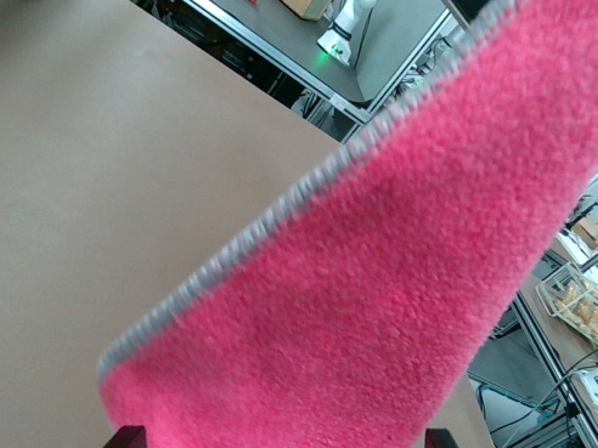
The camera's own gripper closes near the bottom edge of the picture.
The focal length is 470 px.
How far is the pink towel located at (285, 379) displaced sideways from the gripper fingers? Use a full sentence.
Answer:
The left/right displacement of the pink towel relative to the tool tip is 2 millimetres to the left.
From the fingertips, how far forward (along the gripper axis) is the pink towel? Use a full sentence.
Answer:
For the fingertips to be even with the pink towel, the arm must advance 18 millimetres.
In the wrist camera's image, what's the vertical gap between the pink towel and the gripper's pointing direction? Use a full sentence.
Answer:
From the hand camera's perspective, the pink towel is offset from the gripper centerline by 15 millimetres up.
